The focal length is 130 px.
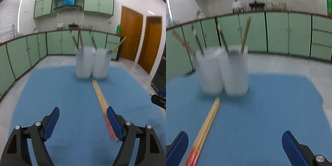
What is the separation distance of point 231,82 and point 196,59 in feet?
0.364

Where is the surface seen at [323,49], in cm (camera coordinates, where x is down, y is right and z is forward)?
(-55.4, 116.9, 169.6)

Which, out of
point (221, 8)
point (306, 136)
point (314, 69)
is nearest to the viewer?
point (306, 136)

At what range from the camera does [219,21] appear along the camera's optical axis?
2099 mm

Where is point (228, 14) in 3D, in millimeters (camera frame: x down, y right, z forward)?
(-1218, -316, 1971)

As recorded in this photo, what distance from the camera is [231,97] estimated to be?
35.0 cm

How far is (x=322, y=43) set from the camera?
166.5 centimetres

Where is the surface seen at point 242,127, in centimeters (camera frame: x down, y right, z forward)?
(9.4, -1.3, 25.5)

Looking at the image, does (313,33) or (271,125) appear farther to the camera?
(313,33)

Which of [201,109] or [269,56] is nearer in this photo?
[201,109]

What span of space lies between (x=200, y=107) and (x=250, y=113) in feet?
0.452

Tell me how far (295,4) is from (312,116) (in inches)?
92.93

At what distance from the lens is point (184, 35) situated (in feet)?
4.876

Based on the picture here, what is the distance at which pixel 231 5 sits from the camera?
211.1cm

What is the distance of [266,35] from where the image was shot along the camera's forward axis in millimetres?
1971

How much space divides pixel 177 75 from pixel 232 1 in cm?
191.1

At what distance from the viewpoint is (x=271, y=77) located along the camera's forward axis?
0.430 metres

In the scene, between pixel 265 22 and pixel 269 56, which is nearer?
pixel 265 22

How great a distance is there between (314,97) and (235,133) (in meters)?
0.241

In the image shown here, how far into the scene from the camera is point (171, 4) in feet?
5.337

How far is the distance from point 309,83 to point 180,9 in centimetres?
249.6

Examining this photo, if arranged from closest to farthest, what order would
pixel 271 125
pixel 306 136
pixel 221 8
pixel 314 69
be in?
1. pixel 306 136
2. pixel 271 125
3. pixel 314 69
4. pixel 221 8

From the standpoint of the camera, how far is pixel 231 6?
207.7cm
